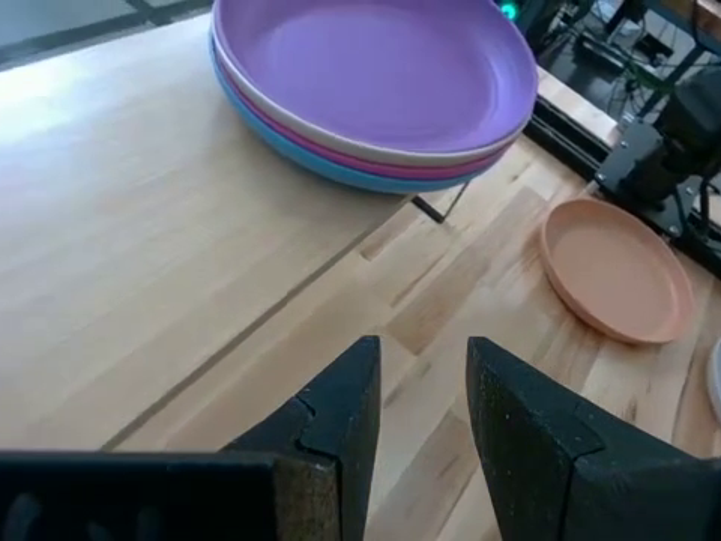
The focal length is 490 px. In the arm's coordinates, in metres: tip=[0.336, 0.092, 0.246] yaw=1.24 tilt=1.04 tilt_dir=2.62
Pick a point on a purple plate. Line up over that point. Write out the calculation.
Purple plate: at (404, 74)
Where the gripper would land: (326, 487)
Error right in the image ≈ 0.024 m
Error up in the image ≈ 0.246 m
Image right, in the arm's axes = (cos(yaw), sin(yaw)) = (cos(1.24), sin(1.24)) = (0.325, 0.946)
Image up, in the arm's axes = (-sin(yaw), cos(yaw)) = (-0.946, 0.325)
Move = error right * image right + error up * image up = 0.024 * (0.325, 0.946) + 0.246 * (-0.946, 0.325) = (-0.225, 0.103) m
New position = tip + move = (0.336, 0.092) + (-0.225, 0.103) = (0.111, 0.195) m
Length of the move = sqrt((-0.225)^2 + 0.103^2) = 0.247 m
Already lined up (within 0.02 m)? 0.247 >= 0.02, so no
